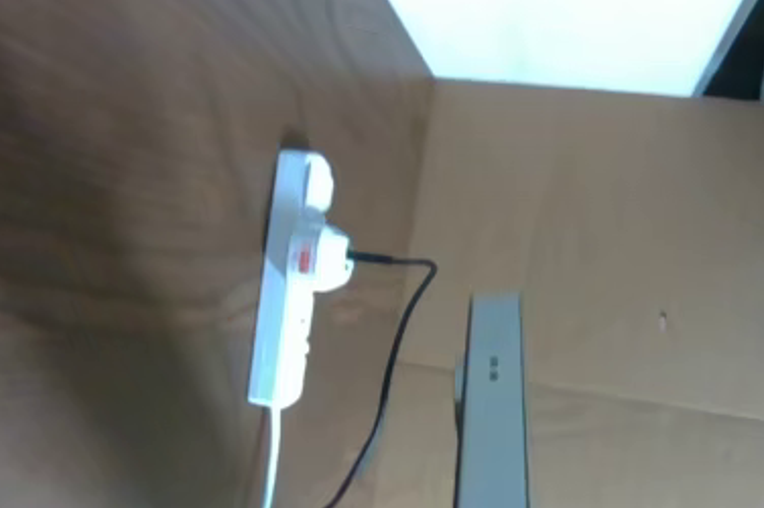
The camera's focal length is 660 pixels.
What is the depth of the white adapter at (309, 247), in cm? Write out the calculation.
Physical size ≈ 20.8 cm
Opposite edges: (291, 402), (321, 154)
Apparent size = √((321 - 291)² + (402 - 154)²) = 250 px
Depth = focal length × physical size / apparent size = 660 × 20.8 / 250 = 54.9 cm
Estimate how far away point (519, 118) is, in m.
0.923
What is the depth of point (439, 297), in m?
0.933
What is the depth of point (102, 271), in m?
0.347
